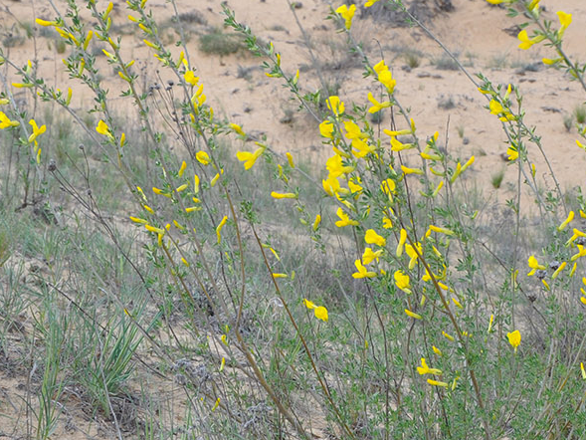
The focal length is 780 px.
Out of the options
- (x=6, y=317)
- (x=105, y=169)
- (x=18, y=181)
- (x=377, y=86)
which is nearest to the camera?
(x=6, y=317)

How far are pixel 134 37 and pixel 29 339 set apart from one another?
413 inches

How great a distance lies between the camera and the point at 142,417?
7.62 ft

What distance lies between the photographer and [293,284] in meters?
3.01

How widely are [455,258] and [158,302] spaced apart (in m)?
3.05

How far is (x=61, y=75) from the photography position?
1015cm

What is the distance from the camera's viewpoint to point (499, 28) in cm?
1194

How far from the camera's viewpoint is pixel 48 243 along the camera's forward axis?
327 cm

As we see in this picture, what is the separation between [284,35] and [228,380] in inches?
421

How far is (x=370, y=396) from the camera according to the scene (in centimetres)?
195

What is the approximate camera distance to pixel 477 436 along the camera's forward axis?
1.84 meters

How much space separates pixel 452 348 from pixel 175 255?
1908 millimetres

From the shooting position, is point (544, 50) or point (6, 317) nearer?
point (6, 317)

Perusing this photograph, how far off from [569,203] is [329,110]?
48.1 inches

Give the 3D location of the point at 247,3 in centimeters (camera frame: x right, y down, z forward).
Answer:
(-75, -377, 1388)

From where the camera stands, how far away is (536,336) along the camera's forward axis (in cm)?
274

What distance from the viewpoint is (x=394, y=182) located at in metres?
1.61

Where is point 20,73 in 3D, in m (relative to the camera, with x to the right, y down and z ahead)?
(-0.56, -0.31, 1.73)

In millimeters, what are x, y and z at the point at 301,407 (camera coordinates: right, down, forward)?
(37, 606, 2563)

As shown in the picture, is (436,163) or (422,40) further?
(422,40)

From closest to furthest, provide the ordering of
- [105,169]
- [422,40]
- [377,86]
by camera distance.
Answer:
[105,169] < [377,86] < [422,40]

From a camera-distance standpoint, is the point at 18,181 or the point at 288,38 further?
the point at 288,38

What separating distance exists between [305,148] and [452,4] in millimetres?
5008
